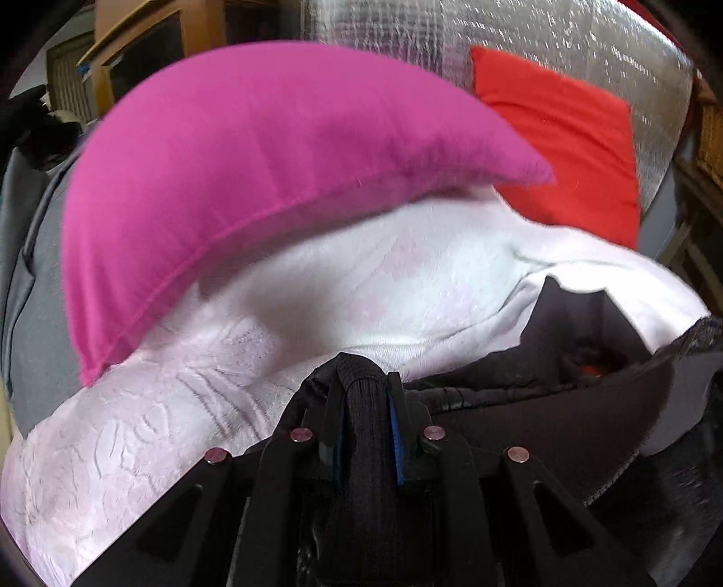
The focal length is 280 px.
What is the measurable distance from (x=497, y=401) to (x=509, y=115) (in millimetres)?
490

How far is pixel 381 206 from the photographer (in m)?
0.20

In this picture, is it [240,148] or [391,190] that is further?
[391,190]

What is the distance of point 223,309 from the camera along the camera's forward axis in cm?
23.1

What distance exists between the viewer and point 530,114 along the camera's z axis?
1.143 ft

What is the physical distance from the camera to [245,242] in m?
0.15

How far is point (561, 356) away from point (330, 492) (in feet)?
0.71

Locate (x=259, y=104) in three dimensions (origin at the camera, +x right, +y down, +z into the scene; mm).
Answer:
(-58, -113, 117)

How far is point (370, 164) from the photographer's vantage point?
144 millimetres

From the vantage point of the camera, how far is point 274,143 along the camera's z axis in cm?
11.9

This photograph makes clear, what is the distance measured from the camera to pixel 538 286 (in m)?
0.24

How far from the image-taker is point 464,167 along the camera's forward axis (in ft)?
0.57

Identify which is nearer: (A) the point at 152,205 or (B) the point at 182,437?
(A) the point at 152,205

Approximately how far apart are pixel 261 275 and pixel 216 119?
0.14 meters

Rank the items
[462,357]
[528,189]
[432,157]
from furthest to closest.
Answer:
[528,189], [462,357], [432,157]

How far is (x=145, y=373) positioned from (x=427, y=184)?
29.6 centimetres

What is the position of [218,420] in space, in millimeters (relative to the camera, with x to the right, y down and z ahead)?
(-106, 84, 174)

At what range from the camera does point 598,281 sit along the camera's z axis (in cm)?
25.8

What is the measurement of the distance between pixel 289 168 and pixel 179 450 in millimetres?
208

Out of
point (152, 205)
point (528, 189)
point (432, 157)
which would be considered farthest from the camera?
point (528, 189)

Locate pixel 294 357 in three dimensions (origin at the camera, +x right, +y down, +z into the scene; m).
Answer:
(-0.054, 0.040, 0.213)

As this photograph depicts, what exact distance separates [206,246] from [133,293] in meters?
0.06

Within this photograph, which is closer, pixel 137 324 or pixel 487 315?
pixel 137 324
